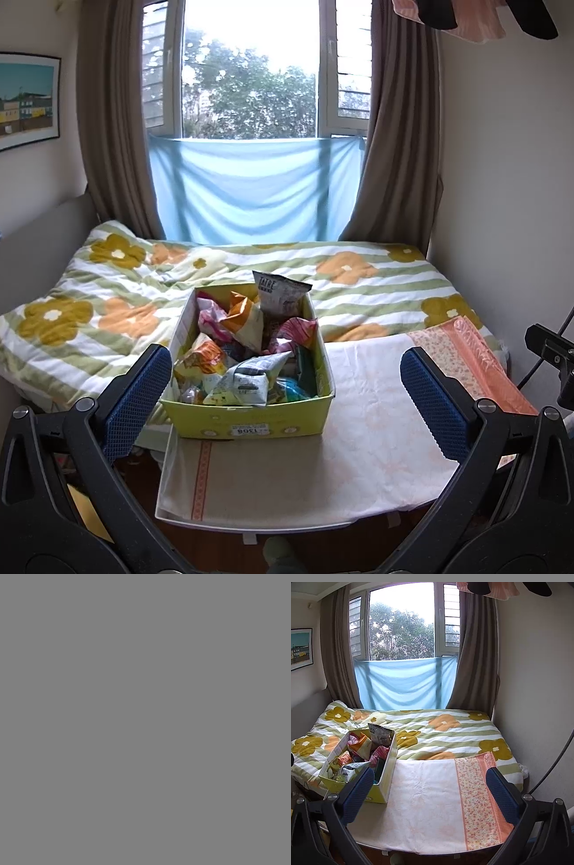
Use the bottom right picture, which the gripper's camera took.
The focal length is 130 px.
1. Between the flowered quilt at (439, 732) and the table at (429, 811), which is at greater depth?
The flowered quilt, I'd say.
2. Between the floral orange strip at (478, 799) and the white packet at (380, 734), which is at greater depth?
The white packet, I'd say.
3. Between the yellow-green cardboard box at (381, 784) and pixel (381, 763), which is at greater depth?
Pixel (381, 763), I'd say.
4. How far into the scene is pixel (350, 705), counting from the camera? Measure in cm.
I'd estimate 151.3 cm.
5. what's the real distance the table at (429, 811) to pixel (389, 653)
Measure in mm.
I get 1664 mm.
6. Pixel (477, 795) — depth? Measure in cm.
Depth: 41.3 cm.
